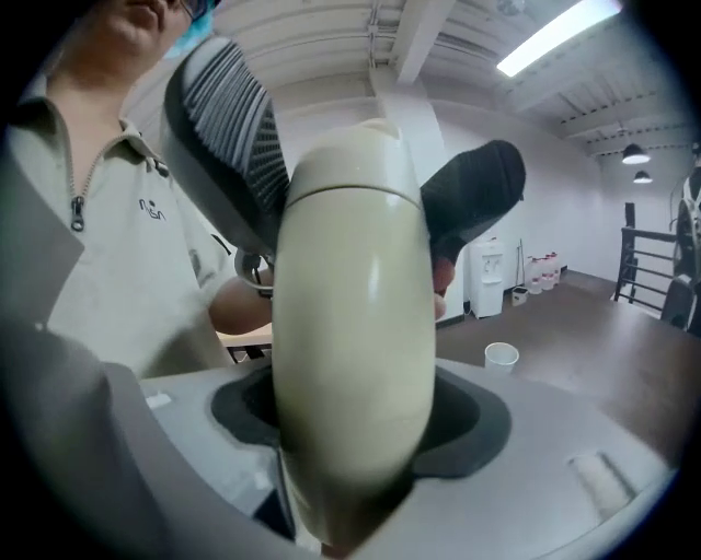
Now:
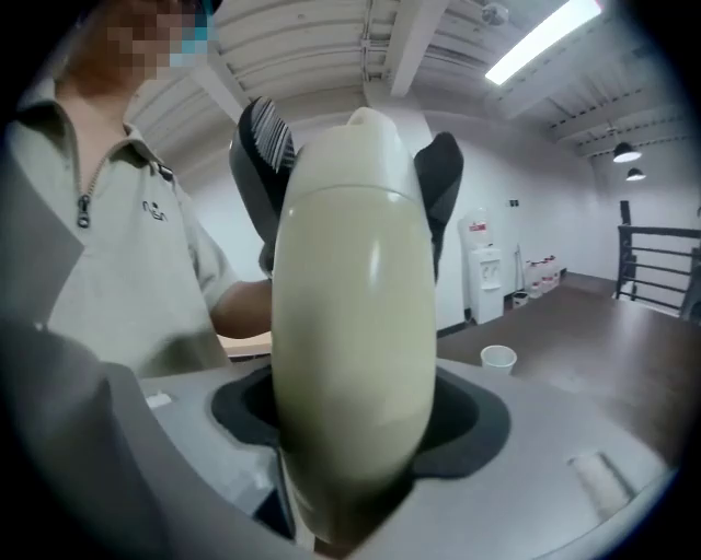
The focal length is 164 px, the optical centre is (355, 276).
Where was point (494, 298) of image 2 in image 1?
[494, 292]
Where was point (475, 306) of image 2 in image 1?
[475, 300]
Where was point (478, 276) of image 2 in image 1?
[479, 269]
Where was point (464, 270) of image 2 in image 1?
[466, 263]
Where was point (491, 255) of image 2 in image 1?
[493, 249]
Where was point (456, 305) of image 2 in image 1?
[456, 299]
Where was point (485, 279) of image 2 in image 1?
[486, 273]
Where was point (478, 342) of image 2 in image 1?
[479, 338]
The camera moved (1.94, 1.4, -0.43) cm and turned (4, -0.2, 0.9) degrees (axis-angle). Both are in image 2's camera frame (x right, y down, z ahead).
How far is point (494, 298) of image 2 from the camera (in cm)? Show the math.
In image 1: (494, 292)
Lens distortion: too large to triangulate
Depth by eye ≈ 143.0 cm
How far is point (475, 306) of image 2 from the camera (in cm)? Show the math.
In image 1: (475, 300)
Lens distortion: too large to triangulate
Depth by eye ≈ 156.2 cm
